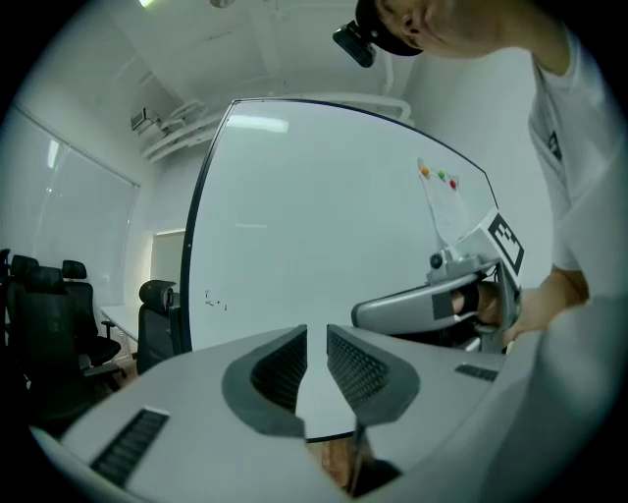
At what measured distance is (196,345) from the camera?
7.85 inches

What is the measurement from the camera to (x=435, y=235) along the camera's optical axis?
0.302m

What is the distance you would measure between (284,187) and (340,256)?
0.170 metres

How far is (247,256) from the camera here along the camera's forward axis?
24.0 centimetres

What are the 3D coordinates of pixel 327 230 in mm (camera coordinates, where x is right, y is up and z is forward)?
(22, 40, 266)

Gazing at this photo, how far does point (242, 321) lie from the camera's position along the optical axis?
222 mm

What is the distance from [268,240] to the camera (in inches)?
9.81

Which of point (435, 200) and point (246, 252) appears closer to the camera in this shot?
point (246, 252)

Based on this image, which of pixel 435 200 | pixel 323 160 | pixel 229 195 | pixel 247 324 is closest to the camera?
pixel 247 324

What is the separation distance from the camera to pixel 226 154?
26.2cm

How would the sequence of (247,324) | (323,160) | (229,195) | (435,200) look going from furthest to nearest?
(435,200), (323,160), (229,195), (247,324)

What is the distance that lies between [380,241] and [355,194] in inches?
4.25

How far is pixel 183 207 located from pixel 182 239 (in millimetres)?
392

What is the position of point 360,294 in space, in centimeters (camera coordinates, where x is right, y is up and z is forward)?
(8.2, -7.6, 25.6)

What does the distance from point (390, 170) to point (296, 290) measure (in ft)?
1.140

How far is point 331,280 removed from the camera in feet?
0.831

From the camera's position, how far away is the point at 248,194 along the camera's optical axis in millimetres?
256

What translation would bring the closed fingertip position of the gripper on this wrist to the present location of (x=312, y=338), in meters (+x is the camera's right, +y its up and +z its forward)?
(-0.012, -0.095, 0.124)

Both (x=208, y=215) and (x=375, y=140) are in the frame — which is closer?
(x=208, y=215)

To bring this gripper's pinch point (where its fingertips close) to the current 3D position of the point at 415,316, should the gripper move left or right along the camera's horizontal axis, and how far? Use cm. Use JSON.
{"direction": "right", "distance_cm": 6.2}

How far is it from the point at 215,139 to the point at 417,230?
0.523m

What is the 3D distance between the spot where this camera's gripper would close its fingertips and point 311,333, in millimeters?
152

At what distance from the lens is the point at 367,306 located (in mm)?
105

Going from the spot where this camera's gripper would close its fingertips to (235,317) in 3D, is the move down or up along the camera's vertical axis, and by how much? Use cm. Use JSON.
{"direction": "down", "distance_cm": 5.7}

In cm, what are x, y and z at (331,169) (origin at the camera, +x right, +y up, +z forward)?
(3.4, 17.6, 28.8)

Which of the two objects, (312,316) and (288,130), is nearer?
(312,316)

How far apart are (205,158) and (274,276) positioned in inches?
11.97
